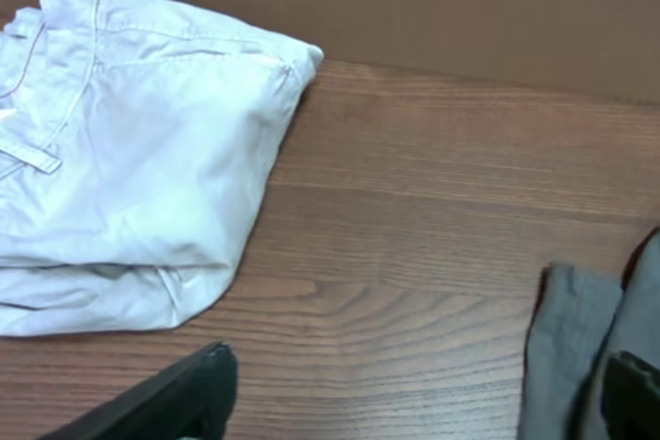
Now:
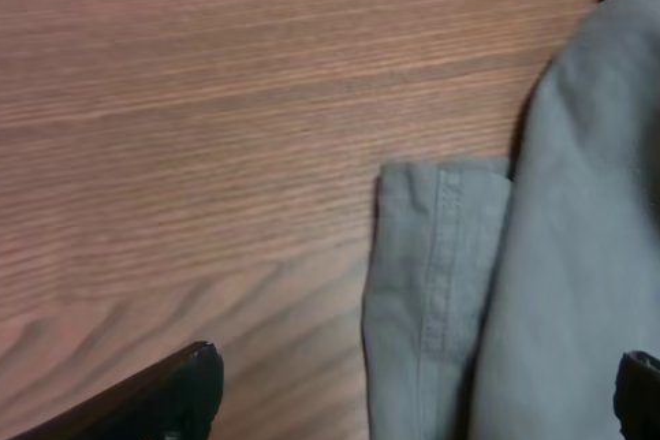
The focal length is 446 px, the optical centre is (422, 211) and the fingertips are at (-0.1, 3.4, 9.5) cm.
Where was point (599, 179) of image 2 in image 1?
out of view
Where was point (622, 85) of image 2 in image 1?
out of view
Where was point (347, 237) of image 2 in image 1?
[523, 294]
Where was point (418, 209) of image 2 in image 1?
[571, 291]
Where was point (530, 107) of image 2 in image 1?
[642, 252]
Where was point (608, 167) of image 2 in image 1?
out of view
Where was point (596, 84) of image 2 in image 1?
out of view
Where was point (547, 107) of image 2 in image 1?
[652, 255]
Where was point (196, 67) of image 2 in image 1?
[456, 181]
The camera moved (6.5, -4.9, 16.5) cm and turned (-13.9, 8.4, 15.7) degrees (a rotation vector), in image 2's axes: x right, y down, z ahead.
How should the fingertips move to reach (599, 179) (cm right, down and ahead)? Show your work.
Same point in image 1: out of view, so can't triangulate
Estimated depth ≈ 22.2 cm
Right of the camera = (x − centre x) × depth / focal length = (599 − 422) × 22.2 / 446 = 8.8 cm
Down from the camera = (y − centre y) × depth / focal length = (179 − 211) × 22.2 / 446 = -1.6 cm
From the fingertips = (right, down, depth) − fingertips = (8.8, -1.6, 22.2) − (-0.1, 3.4, 9.5) = (8.9, -5.0, 12.7) cm
Between the fingers? no
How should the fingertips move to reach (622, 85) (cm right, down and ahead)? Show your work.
Same point in image 1: out of view, so can't triangulate
Estimated depth ≈ 23.0 cm
Right of the camera = (x − centre x) × depth / focal length = (622 − 422) × 23.0 / 446 = 10.3 cm
Down from the camera = (y − centre y) × depth / focal length = (85 − 211) × 23.0 / 446 = -6.5 cm
From the fingertips = (right, down, depth) − fingertips = (10.3, -6.5, 23.0) − (-0.1, 3.4, 9.5) = (10.4, -9.9, 13.5) cm
Between the fingers? no
